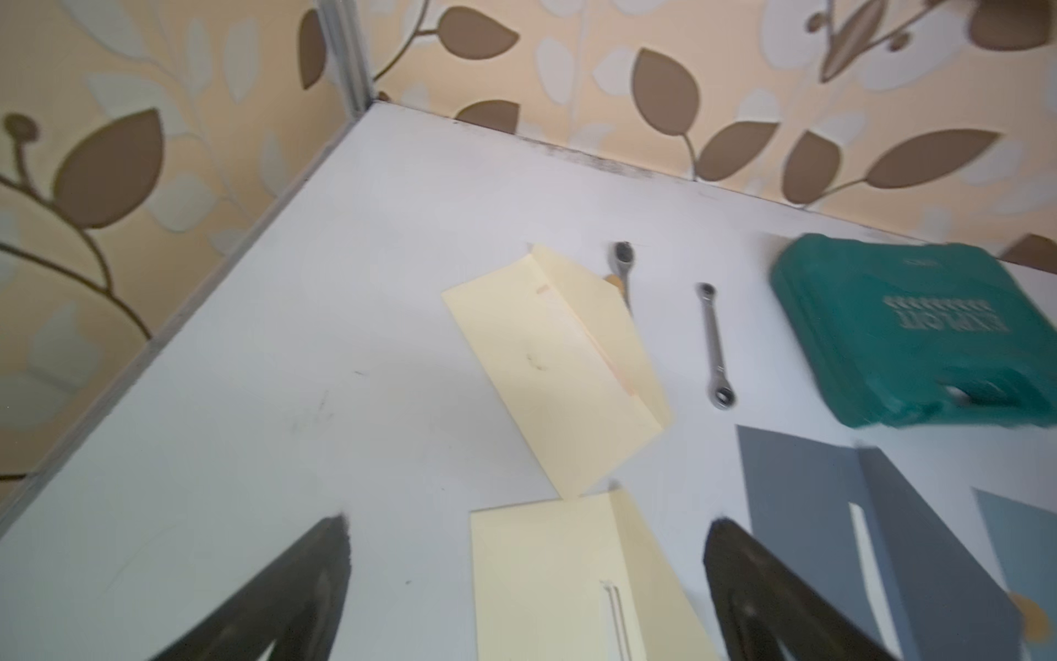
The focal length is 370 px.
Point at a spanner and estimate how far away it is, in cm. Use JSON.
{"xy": [721, 393], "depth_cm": 34.9}
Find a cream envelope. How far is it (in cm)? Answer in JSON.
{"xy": [545, 320], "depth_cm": 37.4}
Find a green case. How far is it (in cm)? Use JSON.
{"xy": [926, 340], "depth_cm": 34.2}
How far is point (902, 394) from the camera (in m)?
0.31
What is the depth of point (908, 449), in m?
0.34
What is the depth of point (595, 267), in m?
0.42
